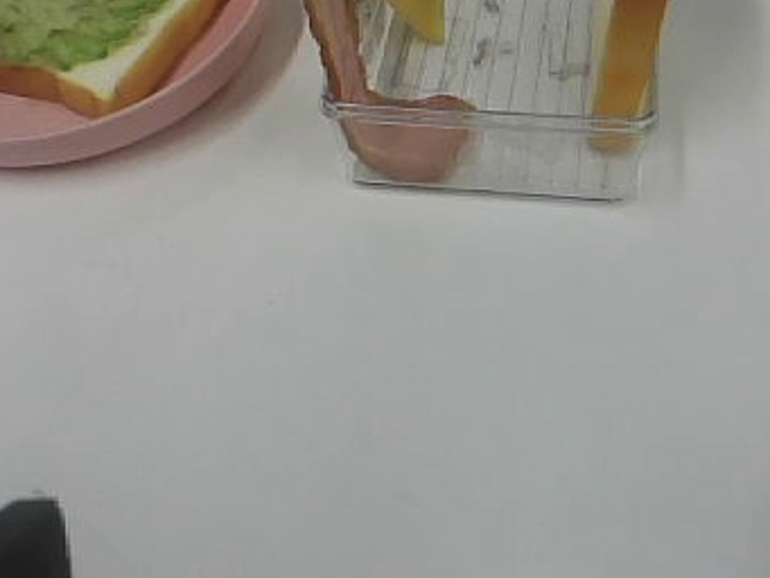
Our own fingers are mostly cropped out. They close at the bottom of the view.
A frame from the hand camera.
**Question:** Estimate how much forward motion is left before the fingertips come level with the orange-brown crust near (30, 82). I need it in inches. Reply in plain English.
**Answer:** The axial distance from the jaws to the orange-brown crust near (30, 82) is 16.3 inches.

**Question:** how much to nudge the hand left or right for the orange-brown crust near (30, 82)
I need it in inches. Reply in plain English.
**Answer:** The side offset from the fingertips to the orange-brown crust near (30, 82) works out to 6.4 inches left.

